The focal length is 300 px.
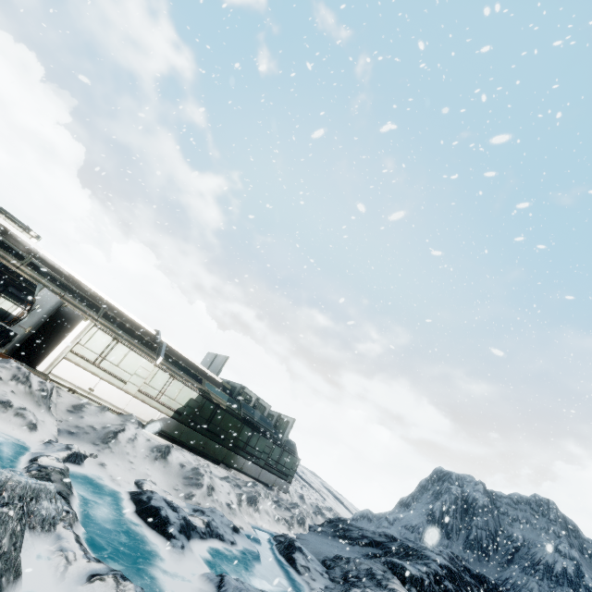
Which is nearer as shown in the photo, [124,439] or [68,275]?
[124,439]

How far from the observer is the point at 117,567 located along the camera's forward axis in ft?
17.1

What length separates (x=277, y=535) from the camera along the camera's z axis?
43.4ft

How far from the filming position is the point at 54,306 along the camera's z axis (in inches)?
497

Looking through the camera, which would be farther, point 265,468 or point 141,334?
point 265,468

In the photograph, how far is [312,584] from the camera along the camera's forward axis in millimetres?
9367

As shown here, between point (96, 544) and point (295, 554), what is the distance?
788 centimetres

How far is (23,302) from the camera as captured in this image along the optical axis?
59.8ft

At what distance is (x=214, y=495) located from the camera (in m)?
11.7

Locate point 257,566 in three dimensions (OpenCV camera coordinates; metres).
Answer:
(-1.20, 8.43, 9.22)

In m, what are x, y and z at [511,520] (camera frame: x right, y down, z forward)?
(20.79, 21.68, 28.61)

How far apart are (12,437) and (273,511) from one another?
516 inches

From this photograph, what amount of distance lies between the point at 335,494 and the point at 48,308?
55.1 metres

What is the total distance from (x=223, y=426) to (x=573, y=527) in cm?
3644

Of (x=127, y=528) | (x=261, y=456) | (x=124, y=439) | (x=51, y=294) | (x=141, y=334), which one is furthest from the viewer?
(x=261, y=456)

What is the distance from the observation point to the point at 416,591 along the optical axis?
11.2m

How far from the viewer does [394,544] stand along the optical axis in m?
17.8

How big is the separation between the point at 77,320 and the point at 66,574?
38.9ft

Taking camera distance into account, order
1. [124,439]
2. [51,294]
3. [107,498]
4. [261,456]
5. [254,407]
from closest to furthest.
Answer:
[107,498], [124,439], [51,294], [261,456], [254,407]

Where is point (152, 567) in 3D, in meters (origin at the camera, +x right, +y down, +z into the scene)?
(-2.78, 5.25, 5.72)

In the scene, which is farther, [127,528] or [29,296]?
[29,296]

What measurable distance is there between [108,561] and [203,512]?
465cm

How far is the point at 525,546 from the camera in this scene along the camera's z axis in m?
26.1
